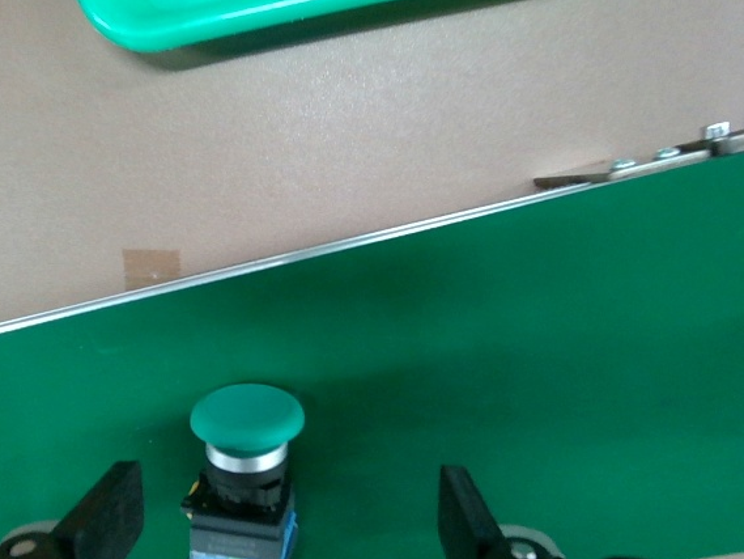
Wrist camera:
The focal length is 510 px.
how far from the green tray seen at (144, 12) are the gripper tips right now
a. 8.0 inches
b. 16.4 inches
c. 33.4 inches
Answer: a.
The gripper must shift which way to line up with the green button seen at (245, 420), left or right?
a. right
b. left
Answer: b.
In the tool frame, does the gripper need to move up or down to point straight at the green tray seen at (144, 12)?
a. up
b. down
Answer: a.
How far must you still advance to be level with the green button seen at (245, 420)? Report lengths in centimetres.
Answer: 1.2 centimetres
